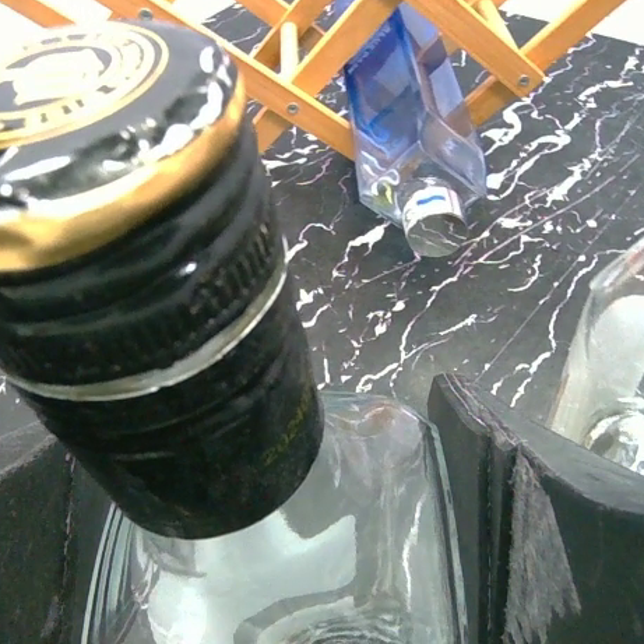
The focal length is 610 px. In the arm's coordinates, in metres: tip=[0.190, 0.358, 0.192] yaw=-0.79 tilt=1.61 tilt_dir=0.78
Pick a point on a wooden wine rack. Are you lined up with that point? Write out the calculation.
Wooden wine rack: pixel (289, 67)
Where the gripper would land, going straight down: (354, 605)
Offset right in the image ≈ -0.022 m
Offset up in the image ≈ 0.316 m
Image right, in the arm's axes = (cos(yaw), sin(yaw)) = (cos(-0.79), sin(-0.79)) = (0.704, -0.710)
Image up, in the arm's axes = (-sin(yaw), cos(yaw)) = (0.710, 0.704)
Move = offset right · image right + offset up · image up = -0.022 · (0.704, -0.710) + 0.316 · (0.710, 0.704) = (0.209, 0.238) m
Goal = tip + move = (0.190, 0.358) + (0.209, 0.238) = (0.399, 0.596) m
Length of the move = √(0.209² + 0.238²) = 0.317 m
Lined up (within 0.02 m)? 0.317 ≥ 0.02, so no
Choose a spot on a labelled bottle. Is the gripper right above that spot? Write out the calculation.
Labelled bottle: pixel (418, 151)
Where the gripper would land, going straight down: (354, 605)
Offset right in the image ≈ 0.053 m
Offset up in the image ≈ 0.212 m
Image right, in the arm's axes = (cos(yaw), sin(yaw)) = (cos(-0.79), sin(-0.79)) = (0.704, -0.710)
Image up, in the arm's axes = (-sin(yaw), cos(yaw)) = (0.710, 0.704)
Move = offset right · image right + offset up · image up = 0.053 · (0.704, -0.710) + 0.212 · (0.710, 0.704) = (0.188, 0.112) m
Goal = tip + move = (0.190, 0.358) + (0.188, 0.112) = (0.378, 0.470) m
Length of the move = √(0.188² + 0.112²) = 0.219 m
Lined up (within 0.02 m)? 0.219 ≥ 0.02, so no
